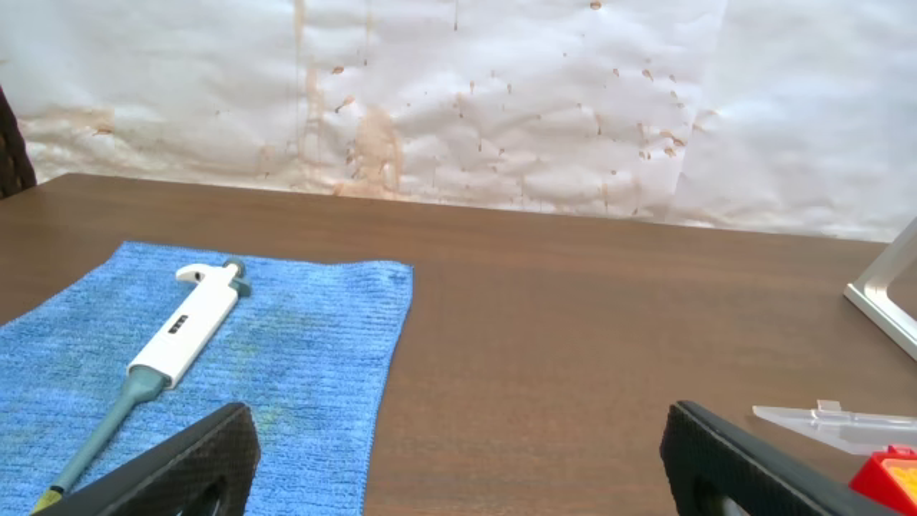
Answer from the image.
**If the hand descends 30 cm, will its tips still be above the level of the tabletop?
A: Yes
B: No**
B

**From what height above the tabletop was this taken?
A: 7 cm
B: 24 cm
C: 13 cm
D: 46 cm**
B

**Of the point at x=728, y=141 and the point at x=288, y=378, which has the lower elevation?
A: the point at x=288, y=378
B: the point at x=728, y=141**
A

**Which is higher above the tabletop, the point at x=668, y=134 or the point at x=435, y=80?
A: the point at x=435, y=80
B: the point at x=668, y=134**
A

